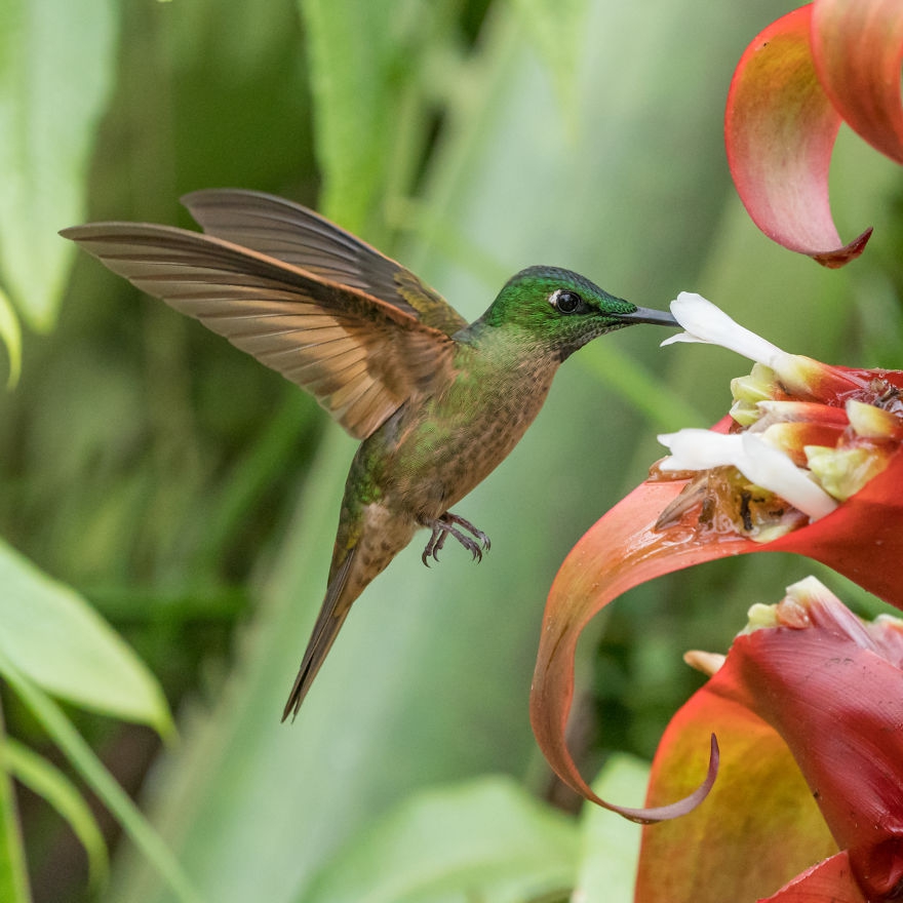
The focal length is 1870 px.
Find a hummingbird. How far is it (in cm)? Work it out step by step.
Pixel: (368, 363)
Edge pixels: (86, 225), (502, 456)
Span in the image = sqrt((502 - 86)^2 + (456 - 225)^2) = 476 px
True span: about 7.2 cm
Depth = focal length * true span / span in the image = 1870 * 7.2 / 476 = 28.3 cm
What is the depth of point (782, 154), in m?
0.22
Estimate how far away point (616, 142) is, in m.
0.38
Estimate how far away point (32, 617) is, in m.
0.30
